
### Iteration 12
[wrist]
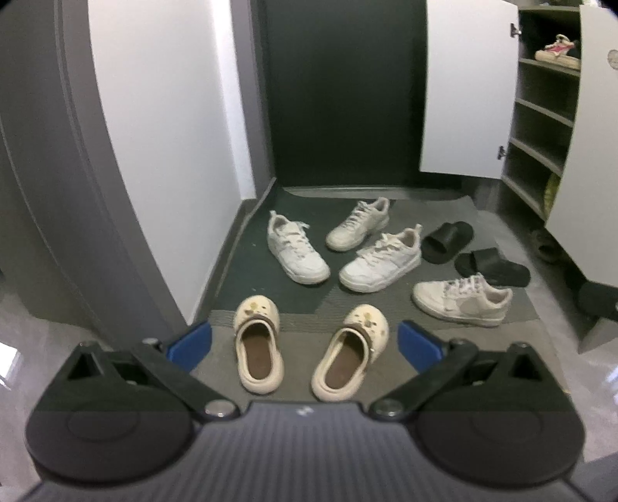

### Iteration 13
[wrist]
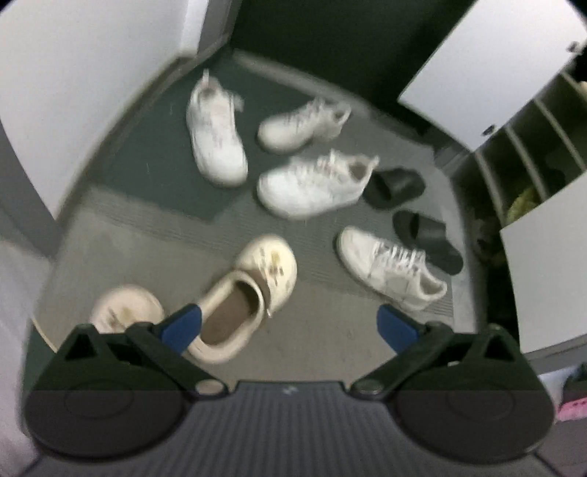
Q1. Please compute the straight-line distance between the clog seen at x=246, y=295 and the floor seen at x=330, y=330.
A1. 18.9 cm

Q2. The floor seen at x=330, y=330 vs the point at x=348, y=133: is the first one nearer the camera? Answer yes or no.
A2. yes

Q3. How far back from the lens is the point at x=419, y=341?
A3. 8.4 cm

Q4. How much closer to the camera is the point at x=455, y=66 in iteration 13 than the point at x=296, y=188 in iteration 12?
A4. 73.5 cm

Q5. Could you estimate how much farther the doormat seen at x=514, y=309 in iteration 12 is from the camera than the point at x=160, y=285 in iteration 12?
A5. 16.8 cm

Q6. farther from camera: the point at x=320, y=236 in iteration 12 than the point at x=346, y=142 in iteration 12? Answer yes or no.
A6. no

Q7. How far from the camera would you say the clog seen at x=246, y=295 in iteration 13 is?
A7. 45.7 cm

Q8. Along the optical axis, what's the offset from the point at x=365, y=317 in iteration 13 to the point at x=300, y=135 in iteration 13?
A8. 9.7 cm

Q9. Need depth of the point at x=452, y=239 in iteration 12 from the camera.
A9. 88.2 cm

